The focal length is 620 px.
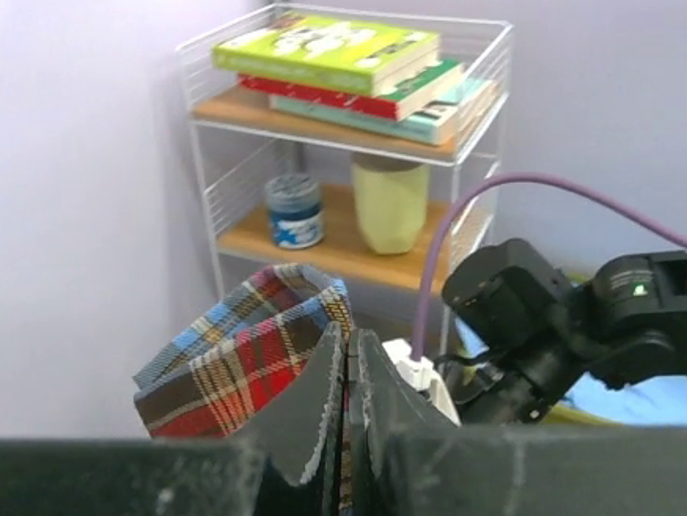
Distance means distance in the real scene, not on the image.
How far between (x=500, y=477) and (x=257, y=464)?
0.53 inches

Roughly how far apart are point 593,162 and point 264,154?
41.5 centimetres

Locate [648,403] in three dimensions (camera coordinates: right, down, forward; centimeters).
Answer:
(36.7, 17.5, 72.5)

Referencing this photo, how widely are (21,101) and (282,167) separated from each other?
36.8 cm

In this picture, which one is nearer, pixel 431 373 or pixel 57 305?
pixel 431 373

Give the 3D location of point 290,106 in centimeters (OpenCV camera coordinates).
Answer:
(-5.4, -15.5, 63.5)

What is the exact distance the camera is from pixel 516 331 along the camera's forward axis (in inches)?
16.66

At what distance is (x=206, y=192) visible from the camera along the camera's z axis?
0.732m

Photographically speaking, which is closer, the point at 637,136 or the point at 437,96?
the point at 437,96

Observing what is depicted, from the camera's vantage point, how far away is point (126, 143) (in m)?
0.647

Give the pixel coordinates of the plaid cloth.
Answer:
(246, 354)

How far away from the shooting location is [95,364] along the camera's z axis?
2.208 feet

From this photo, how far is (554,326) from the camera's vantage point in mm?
412

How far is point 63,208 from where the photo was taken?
59.2 centimetres

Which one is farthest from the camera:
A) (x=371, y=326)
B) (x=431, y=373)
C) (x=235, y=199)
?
(x=371, y=326)

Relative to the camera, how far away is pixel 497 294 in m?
0.414

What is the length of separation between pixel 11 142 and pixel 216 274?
0.318 metres

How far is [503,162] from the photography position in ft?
2.604
